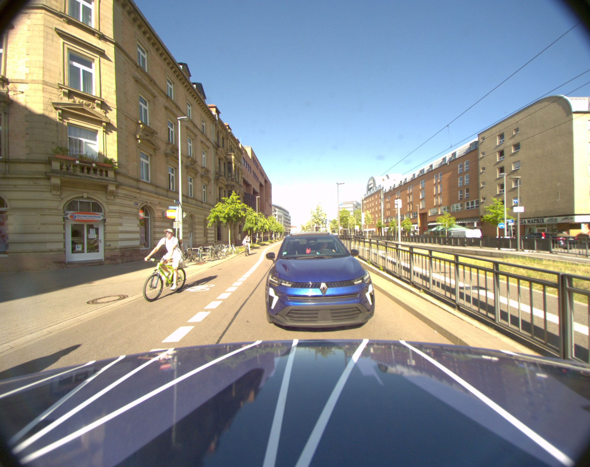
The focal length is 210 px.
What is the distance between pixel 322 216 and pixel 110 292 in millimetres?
24614

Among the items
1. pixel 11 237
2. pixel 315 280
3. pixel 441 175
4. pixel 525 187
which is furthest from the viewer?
pixel 441 175

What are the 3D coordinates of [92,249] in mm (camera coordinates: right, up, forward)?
(-13377, -903, 13574)

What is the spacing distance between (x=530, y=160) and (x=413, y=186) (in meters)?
31.9

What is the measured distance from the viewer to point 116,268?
11258 millimetres

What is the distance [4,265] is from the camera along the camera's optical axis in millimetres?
9640

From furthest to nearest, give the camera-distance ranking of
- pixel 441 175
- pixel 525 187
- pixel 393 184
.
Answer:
1. pixel 393 184
2. pixel 441 175
3. pixel 525 187

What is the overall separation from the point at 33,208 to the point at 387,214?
85.1 meters

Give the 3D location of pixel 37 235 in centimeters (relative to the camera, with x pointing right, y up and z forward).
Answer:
(-1235, 0, 989)

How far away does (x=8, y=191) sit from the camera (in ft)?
31.7

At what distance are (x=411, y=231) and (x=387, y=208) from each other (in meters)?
17.4

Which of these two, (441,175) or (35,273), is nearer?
(35,273)

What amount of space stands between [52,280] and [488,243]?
981 inches

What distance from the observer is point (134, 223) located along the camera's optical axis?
13150 mm

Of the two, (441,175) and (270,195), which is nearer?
(441,175)

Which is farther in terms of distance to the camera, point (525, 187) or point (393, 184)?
point (393, 184)

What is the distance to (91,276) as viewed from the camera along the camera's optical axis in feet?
30.5

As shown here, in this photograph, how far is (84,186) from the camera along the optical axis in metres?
10.8

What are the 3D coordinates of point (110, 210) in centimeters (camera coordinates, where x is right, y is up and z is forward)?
(-1044, 143, 1168)

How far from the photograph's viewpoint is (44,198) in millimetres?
9906

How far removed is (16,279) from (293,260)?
12.4m

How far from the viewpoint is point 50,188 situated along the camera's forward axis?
9.92 metres

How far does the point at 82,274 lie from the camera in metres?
9.68
